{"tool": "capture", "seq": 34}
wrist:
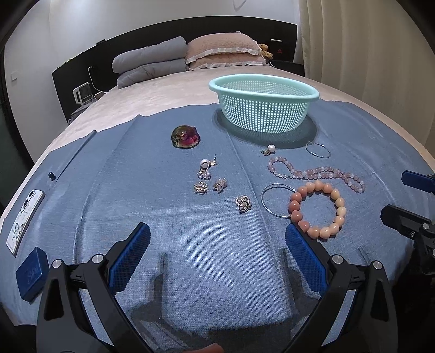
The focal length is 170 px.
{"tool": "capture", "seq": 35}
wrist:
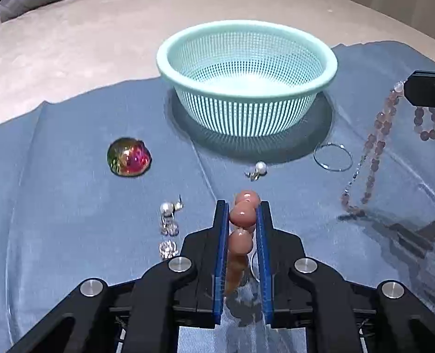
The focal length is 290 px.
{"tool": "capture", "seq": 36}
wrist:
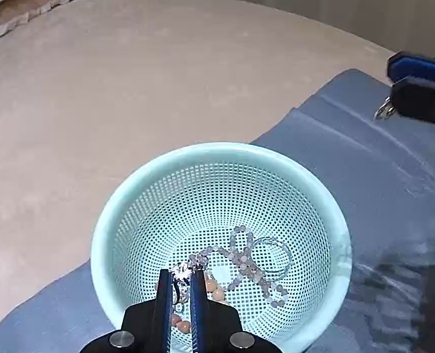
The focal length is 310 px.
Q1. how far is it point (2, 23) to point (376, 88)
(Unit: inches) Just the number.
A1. 47.0

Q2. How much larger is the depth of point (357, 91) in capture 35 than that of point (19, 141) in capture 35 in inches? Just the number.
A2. 2.0

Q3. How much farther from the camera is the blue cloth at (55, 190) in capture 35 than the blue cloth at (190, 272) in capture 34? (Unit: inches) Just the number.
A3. 5.7

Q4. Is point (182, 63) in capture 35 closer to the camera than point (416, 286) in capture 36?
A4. no

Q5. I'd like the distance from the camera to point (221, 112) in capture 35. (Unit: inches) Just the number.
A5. 10.6

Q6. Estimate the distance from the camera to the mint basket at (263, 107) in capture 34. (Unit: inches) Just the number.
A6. 8.5

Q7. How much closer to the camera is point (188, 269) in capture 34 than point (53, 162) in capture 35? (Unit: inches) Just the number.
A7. 6.6

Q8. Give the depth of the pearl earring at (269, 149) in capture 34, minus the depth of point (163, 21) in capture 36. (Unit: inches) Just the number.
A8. -18.4

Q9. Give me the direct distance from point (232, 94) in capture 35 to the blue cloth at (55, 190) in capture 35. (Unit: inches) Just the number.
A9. 7.9

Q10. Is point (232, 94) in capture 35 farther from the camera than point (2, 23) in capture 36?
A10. no

